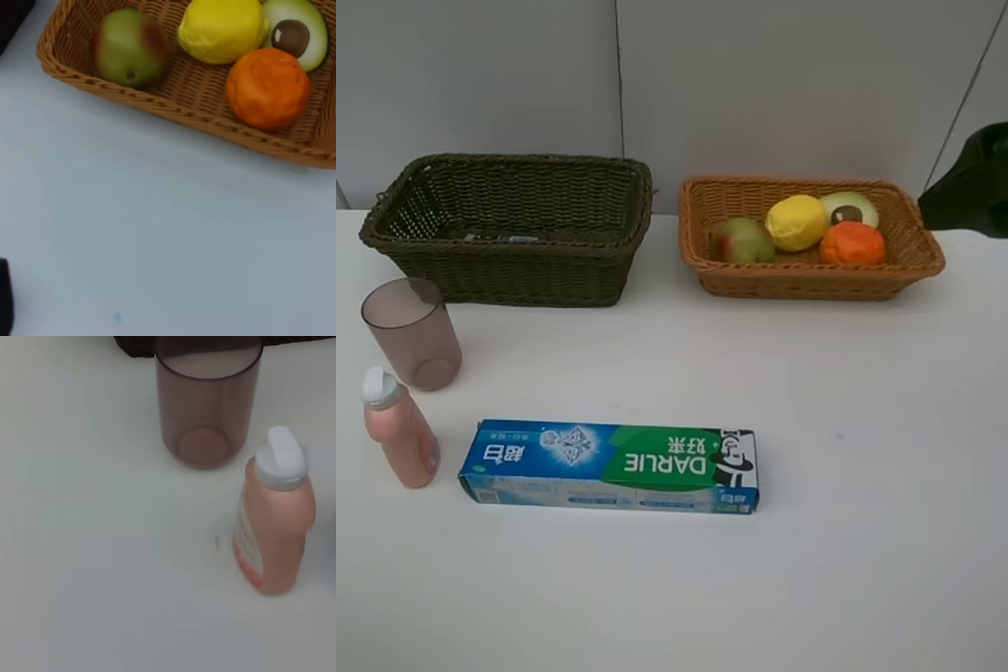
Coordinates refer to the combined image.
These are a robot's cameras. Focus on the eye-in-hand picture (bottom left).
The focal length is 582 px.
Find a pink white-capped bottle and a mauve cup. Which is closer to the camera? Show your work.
Pink white-capped bottle: pixel (275, 519), depth ≈ 31.9 cm
Mauve cup: pixel (207, 385), depth ≈ 36.3 cm
Compare the depths: 31.9 < 36.3
Answer: pink white-capped bottle
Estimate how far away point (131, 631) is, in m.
0.375
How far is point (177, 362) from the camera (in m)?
0.379
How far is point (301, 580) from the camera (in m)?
0.393
